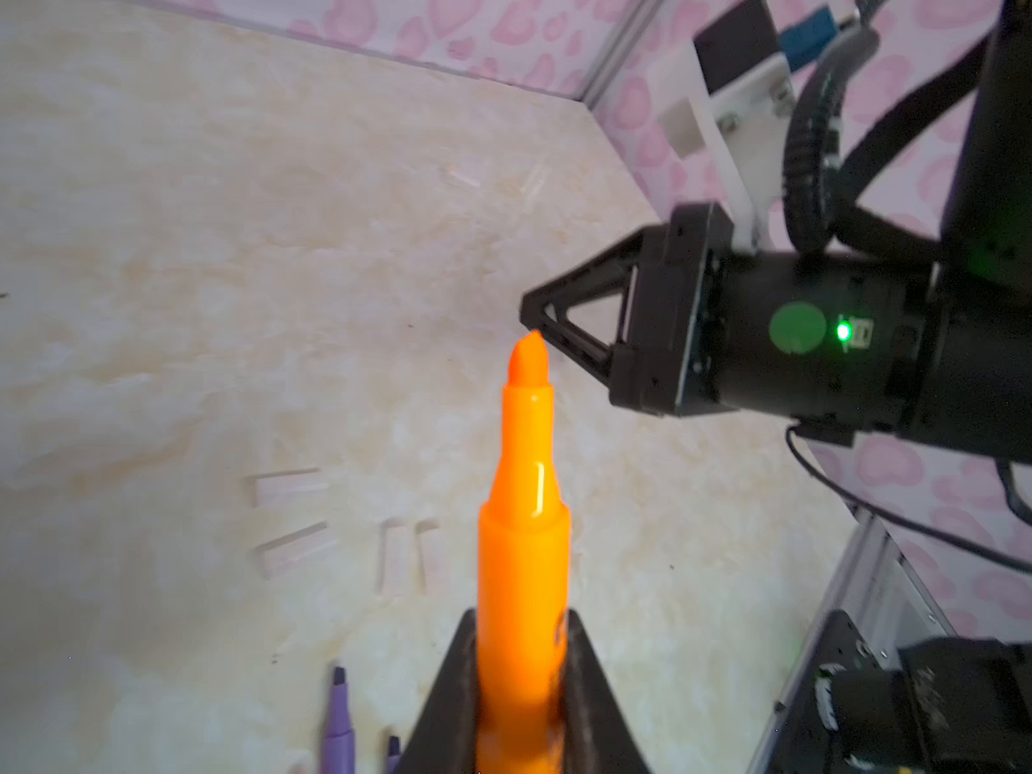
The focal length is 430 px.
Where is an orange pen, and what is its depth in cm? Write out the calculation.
Location: (505, 670)
Endpoints: (478, 551), (569, 554)
Apparent size = √((569 − 478)² + (554 − 551)²) = 91 px
Actual size ≈ 1.4 cm
Depth = focal length × actual size ÷ apparent size = 430 × 1.4 ÷ 91 = 6.6 cm
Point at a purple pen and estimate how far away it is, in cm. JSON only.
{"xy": [342, 732], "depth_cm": 20.8}
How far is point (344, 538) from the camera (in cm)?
25.3
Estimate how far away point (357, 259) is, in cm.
34.5
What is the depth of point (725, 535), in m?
0.425
